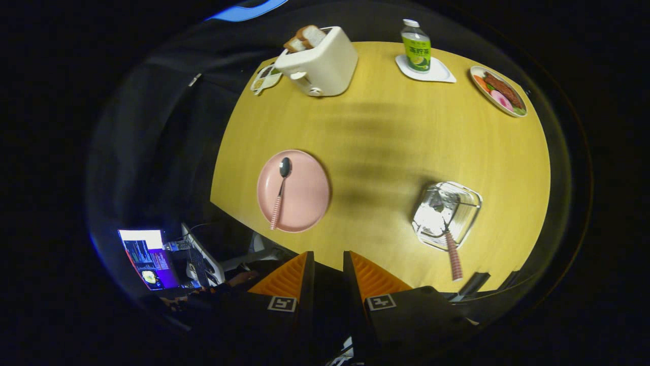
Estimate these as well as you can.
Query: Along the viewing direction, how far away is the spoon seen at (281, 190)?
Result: Looks like 405 mm.
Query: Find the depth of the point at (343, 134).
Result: Estimated at 350 mm.
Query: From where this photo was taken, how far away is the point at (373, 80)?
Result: I'd say 319 mm.
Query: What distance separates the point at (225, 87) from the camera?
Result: Approximately 685 mm.
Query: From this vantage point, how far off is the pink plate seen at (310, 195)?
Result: About 378 mm from the camera.
